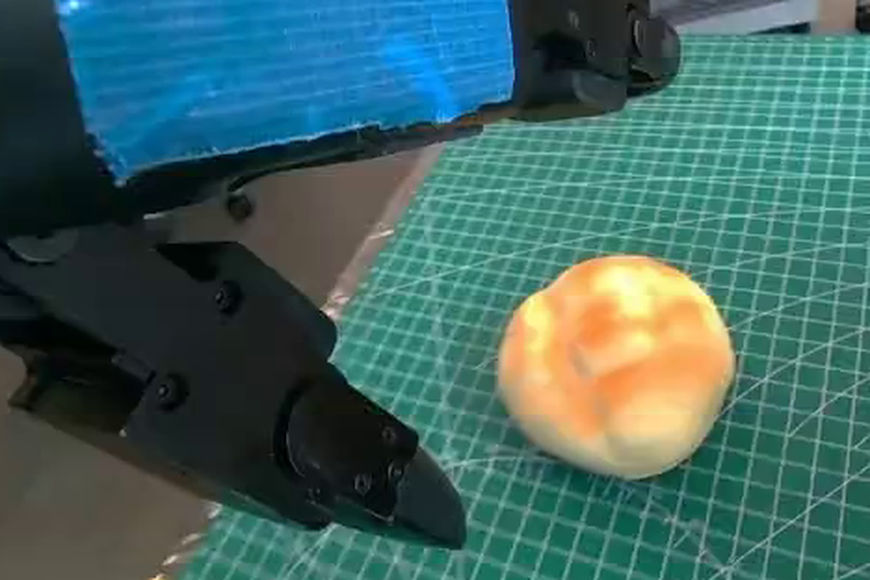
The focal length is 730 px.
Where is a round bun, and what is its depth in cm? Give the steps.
Pixel: (616, 367)
Opposite edges: (511, 315), (719, 409)
Size in pixels = sqrt((719 - 511)**2 + (409 - 315)**2) = 228 px
True size ~ 7.4 cm
Depth = focal length * true size / size in pixels = 730 * 7.4 / 228 = 23.7 cm
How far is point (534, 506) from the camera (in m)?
0.247
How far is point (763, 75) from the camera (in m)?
0.370
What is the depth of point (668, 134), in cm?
35.7
